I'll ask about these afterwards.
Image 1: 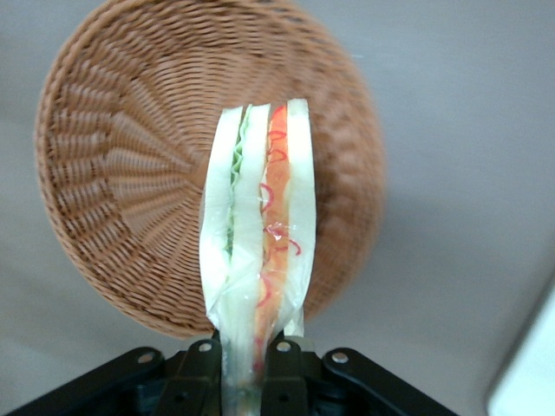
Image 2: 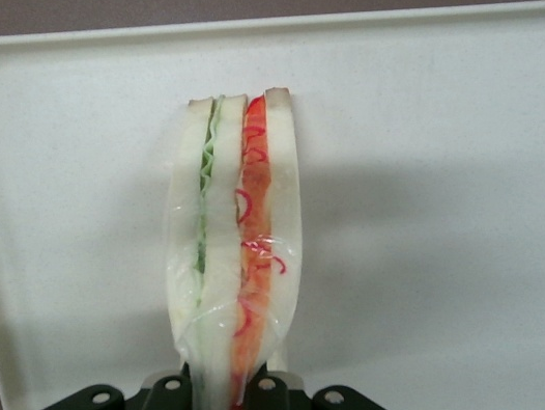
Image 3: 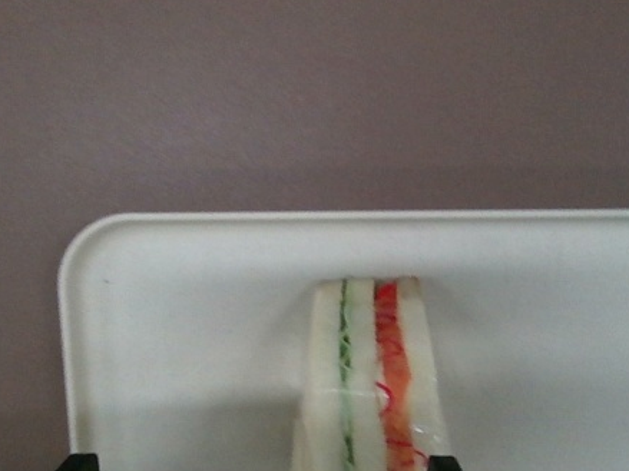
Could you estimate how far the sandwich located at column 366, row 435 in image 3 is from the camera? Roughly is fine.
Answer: 0.19 m.
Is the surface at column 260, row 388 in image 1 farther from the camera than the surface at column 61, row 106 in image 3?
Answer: No.
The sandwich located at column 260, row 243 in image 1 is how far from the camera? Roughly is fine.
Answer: 0.13 m.
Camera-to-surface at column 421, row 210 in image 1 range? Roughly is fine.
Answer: 0.30 m.
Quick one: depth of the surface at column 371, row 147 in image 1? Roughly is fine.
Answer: 0.24 m.
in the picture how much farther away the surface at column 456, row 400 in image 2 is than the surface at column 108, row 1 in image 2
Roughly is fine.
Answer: 0.05 m.
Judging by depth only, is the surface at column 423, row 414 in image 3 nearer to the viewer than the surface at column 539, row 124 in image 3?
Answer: Yes.
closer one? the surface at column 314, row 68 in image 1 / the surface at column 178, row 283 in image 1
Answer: The surface at column 314, row 68 in image 1.
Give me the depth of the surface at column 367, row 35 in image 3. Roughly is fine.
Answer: 0.26 m.
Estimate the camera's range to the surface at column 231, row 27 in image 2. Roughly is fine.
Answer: 0.18 m.
